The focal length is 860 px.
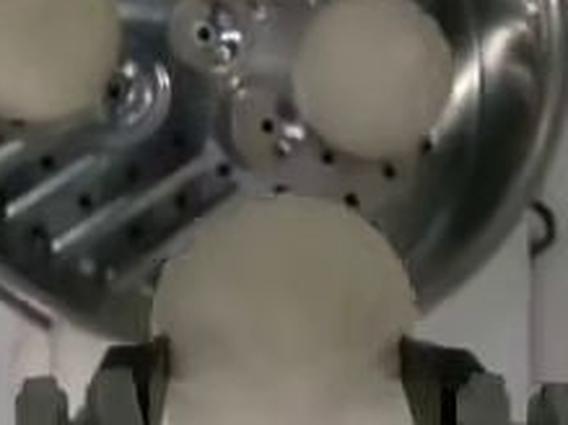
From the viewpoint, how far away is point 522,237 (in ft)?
2.030

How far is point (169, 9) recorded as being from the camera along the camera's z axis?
39.0cm

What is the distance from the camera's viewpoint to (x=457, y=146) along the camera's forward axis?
41.6 cm

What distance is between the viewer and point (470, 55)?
425mm

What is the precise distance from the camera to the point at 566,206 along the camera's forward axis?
636 mm

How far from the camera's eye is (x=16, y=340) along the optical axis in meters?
0.497

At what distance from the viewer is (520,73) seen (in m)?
0.411
